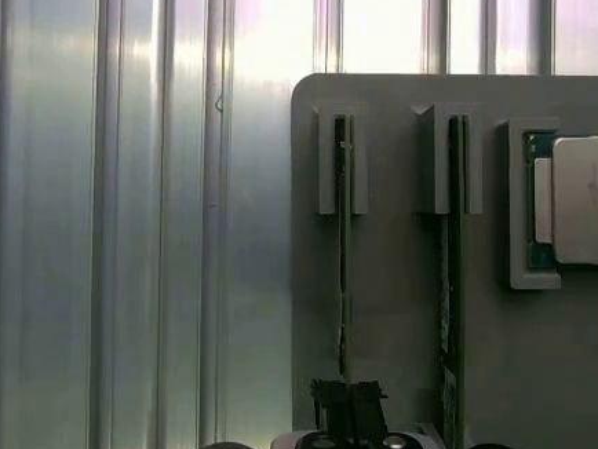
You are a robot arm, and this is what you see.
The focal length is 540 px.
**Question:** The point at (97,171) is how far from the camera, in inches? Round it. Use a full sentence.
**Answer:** The camera sees the point at (97,171) at a depth of 8 in.

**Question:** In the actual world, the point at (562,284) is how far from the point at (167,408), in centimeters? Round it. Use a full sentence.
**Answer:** The Euclidean distance from the point at (562,284) to the point at (167,408) measures 15 cm.

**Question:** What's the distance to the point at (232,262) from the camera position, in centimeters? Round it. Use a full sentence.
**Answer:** The range from the camera to the point at (232,262) is 20 cm.

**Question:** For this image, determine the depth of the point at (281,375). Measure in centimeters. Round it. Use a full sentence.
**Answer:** The depth of the point at (281,375) is 20 cm.

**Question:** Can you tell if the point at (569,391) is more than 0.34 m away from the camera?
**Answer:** No.

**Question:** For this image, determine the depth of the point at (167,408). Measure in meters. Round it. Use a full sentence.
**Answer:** Seen from the camera, the point at (167,408) lies at a depth of 0.20 m.

